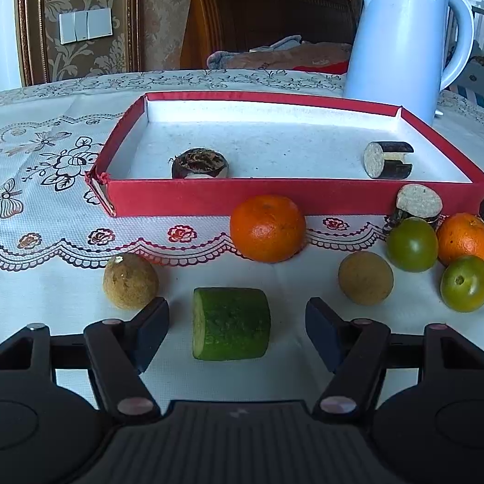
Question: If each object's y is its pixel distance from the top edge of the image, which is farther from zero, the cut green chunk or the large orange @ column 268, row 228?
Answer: The cut green chunk

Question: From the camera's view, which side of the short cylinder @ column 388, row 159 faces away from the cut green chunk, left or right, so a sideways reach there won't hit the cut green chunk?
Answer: Right

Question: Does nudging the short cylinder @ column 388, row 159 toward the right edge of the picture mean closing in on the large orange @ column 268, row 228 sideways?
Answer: No

